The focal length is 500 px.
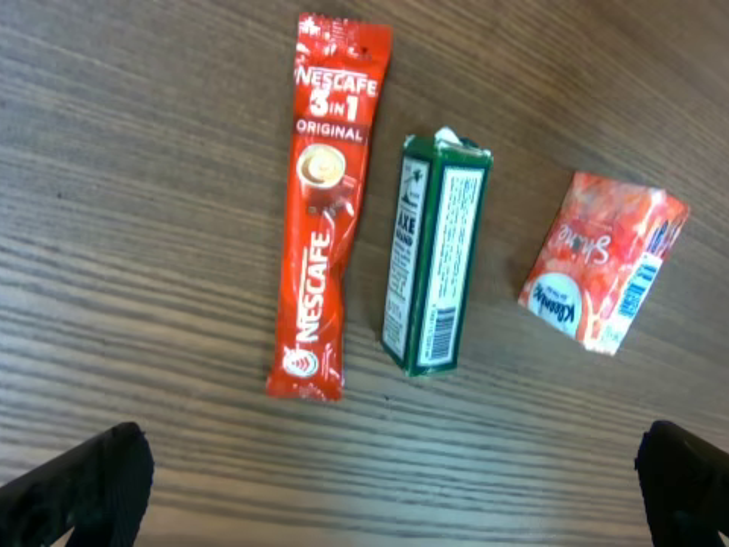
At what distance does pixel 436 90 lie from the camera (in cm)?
20.6

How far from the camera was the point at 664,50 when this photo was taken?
23.2 cm

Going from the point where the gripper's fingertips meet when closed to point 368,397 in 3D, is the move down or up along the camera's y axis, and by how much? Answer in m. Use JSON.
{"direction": "down", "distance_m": 0.028}

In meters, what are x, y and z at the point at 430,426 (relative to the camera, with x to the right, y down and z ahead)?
(0.036, 0.083, 0.266)

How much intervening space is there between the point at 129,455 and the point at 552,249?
0.206 meters

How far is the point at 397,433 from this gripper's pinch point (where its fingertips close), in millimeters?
175

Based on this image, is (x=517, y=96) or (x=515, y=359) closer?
(x=517, y=96)

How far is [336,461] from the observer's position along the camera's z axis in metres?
0.255

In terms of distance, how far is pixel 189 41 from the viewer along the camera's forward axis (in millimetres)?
175

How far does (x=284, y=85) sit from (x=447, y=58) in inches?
2.69

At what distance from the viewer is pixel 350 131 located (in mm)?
190

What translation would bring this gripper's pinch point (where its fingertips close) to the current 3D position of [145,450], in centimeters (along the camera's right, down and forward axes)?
(-4.8, 0.0, 0.3)

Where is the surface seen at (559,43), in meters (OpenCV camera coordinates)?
(0.088, -0.103, 0.215)

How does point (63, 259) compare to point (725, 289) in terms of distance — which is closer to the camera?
point (63, 259)

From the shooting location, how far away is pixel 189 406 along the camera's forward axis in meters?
0.221

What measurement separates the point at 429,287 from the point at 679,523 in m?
0.126

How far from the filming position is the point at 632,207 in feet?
0.663

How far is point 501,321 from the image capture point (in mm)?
258

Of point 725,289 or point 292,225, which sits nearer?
point 292,225

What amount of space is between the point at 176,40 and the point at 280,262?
89 mm

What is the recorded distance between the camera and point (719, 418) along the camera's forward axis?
0.352 meters

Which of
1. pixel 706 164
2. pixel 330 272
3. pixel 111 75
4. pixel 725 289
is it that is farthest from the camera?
pixel 725 289

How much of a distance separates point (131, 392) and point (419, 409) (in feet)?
0.451

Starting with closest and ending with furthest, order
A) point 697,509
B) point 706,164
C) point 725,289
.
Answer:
point 697,509
point 706,164
point 725,289

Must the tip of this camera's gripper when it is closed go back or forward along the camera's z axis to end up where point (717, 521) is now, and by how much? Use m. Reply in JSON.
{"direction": "back", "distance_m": 0.025}

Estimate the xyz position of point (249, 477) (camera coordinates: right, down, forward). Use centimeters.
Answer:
(-5.5, 9.9, 24.3)

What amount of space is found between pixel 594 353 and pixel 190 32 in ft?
0.865
